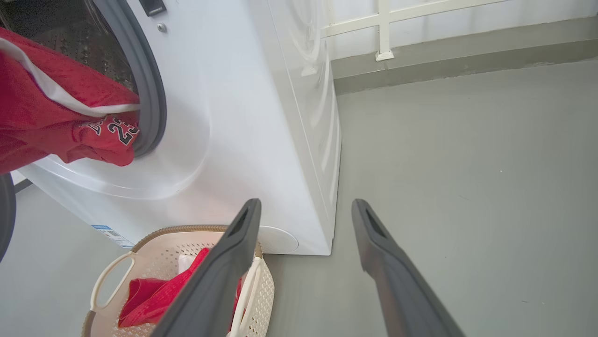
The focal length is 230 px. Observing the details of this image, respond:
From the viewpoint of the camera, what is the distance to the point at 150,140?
1.087 feet

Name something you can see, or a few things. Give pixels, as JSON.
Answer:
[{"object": "washing machine door", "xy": [4, 211]}, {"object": "basket", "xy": [112, 271]}]

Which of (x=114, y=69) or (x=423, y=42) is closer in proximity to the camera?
(x=114, y=69)

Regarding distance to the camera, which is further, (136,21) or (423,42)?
(423,42)

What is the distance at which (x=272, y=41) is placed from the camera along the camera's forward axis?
0.225 meters

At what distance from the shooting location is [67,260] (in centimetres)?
67.7

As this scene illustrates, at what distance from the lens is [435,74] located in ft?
2.820

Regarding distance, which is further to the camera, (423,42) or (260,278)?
(423,42)

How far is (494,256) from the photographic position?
0.382 meters

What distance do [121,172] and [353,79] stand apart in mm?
836

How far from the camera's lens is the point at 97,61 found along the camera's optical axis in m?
0.519

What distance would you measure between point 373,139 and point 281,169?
0.487 metres

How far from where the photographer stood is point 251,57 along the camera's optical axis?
20.9 cm

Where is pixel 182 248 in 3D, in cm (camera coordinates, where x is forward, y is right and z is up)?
(47.8, -23.9, -16.9)

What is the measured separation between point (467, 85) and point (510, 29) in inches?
15.28

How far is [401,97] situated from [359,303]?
71.6 centimetres

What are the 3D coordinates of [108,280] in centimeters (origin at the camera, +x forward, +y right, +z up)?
(56.9, -47.9, -28.7)

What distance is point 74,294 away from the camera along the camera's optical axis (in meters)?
0.571
